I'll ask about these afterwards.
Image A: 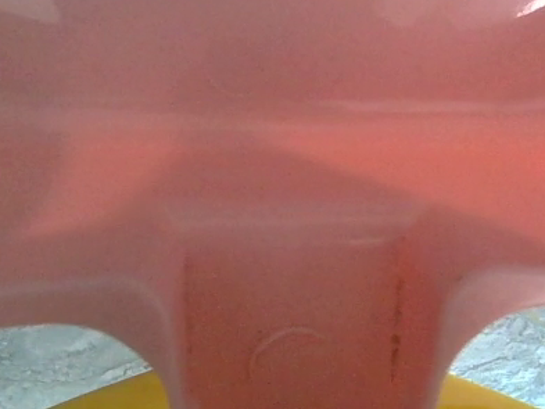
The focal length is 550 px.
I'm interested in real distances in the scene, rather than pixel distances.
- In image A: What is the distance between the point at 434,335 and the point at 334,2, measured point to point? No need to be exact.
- Just about 46 millimeters.
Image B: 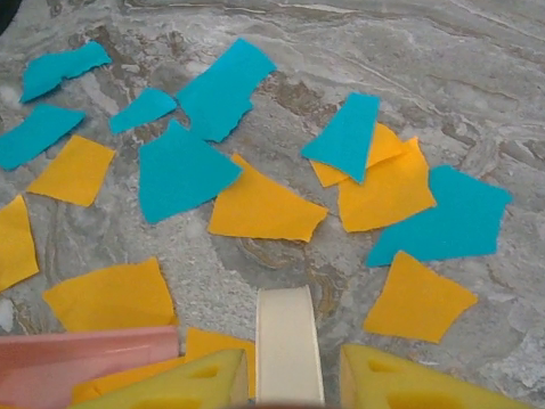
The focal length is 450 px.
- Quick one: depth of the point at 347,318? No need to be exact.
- Close to 255 millimeters.
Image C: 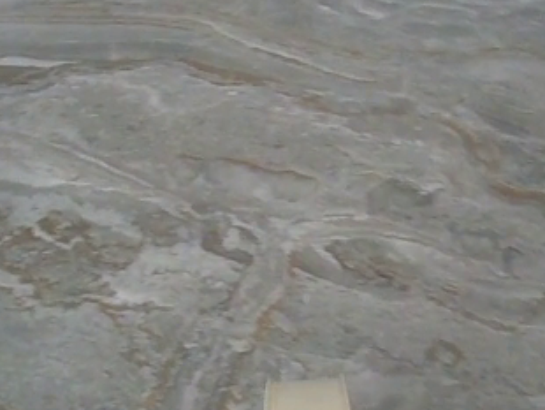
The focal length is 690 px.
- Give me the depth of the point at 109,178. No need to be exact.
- Looks like 329 millimeters.
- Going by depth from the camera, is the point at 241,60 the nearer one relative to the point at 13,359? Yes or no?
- no
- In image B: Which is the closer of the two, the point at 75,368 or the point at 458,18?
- That's the point at 75,368.
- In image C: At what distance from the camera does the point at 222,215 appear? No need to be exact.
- 315 millimeters.
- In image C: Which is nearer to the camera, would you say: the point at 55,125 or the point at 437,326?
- The point at 437,326, I think.
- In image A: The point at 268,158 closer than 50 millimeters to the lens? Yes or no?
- no
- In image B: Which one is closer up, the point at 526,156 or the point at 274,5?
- The point at 526,156 sits closer.
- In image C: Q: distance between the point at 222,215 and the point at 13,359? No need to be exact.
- Just about 106 millimeters.
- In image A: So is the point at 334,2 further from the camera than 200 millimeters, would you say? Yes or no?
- no
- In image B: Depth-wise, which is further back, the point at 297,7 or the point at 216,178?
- The point at 297,7, by depth.
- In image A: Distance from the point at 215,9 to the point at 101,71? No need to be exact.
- It's about 18 millimeters.
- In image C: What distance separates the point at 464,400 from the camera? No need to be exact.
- The camera is 265 millimeters from the point at 464,400.
